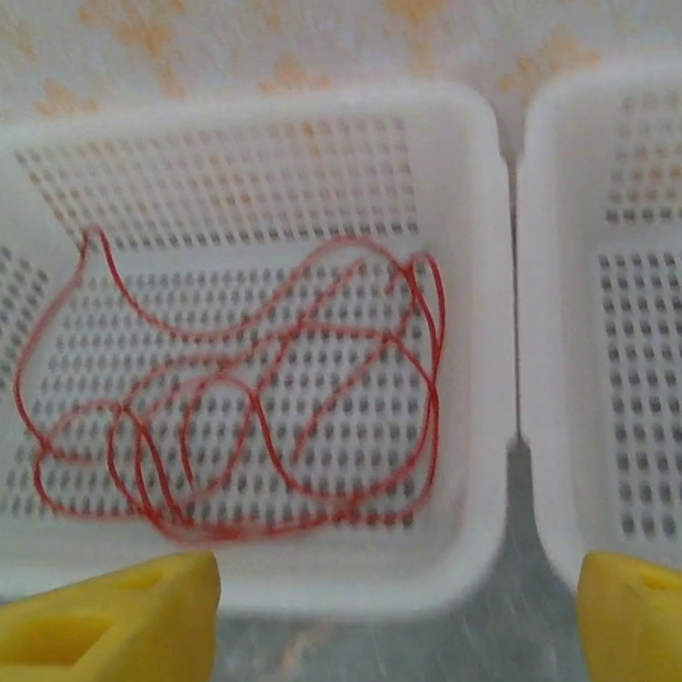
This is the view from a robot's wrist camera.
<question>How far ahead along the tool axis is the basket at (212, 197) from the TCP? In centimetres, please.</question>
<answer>~31.9 centimetres</answer>
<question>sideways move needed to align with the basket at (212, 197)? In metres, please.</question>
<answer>0.120 metres left</answer>
